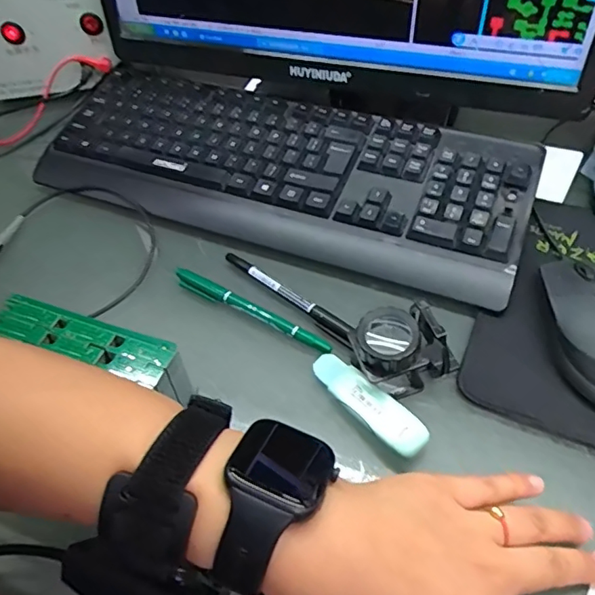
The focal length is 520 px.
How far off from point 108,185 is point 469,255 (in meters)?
0.323

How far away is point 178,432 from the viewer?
21.3 centimetres

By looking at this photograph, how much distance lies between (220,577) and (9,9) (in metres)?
0.561

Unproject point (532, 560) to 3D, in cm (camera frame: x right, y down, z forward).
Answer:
(11.0, 12.3, 24.5)

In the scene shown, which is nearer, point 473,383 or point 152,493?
point 152,493

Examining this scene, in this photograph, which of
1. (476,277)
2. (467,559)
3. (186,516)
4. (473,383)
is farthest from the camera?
(476,277)

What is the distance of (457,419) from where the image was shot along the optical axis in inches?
13.33

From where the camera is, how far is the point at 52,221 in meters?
0.477

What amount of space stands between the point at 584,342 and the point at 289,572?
240 millimetres

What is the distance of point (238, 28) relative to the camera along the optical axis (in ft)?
1.537

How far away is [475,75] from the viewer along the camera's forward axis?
421mm

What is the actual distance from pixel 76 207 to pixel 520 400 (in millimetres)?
405

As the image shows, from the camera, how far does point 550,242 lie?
1.371 feet

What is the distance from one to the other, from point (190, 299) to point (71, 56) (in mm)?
350

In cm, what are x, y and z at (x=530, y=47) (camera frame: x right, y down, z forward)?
(17.5, -18.8, 39.1)

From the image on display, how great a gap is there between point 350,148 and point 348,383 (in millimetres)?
219

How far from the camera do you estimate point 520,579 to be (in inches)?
9.36

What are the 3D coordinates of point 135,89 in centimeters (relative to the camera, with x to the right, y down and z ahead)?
(-16.6, -21.4, 53.5)

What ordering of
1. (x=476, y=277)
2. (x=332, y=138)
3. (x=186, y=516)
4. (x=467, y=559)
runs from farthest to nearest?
(x=332, y=138) → (x=476, y=277) → (x=467, y=559) → (x=186, y=516)

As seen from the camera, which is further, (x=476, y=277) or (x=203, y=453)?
(x=476, y=277)

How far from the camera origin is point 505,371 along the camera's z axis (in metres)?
0.349

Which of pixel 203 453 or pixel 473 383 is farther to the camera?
pixel 473 383

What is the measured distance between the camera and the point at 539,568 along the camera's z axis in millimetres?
244
